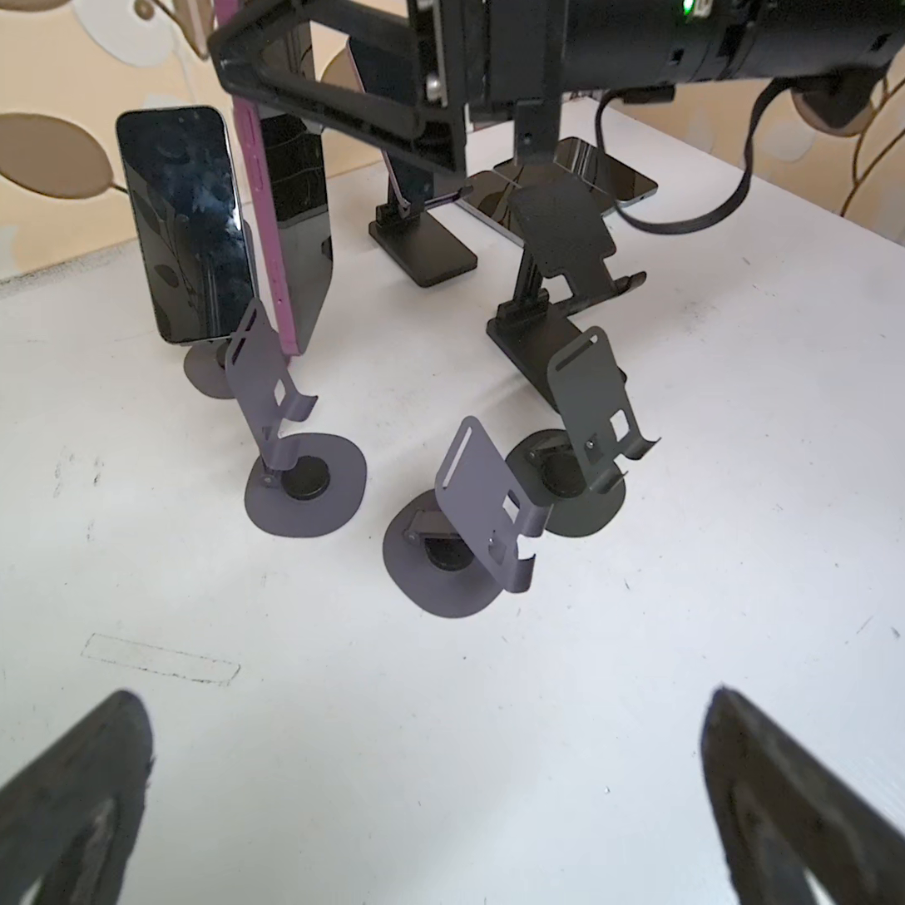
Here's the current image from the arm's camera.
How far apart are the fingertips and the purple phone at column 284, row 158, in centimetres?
18.5 cm
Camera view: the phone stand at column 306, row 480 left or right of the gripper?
left
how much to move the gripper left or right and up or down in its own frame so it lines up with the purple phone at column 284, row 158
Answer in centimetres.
left: 5.1 cm and up: 7.1 cm
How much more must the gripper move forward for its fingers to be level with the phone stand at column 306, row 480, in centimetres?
26.1 cm
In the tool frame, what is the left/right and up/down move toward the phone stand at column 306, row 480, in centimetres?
left: 8.1 cm and down: 12.8 cm
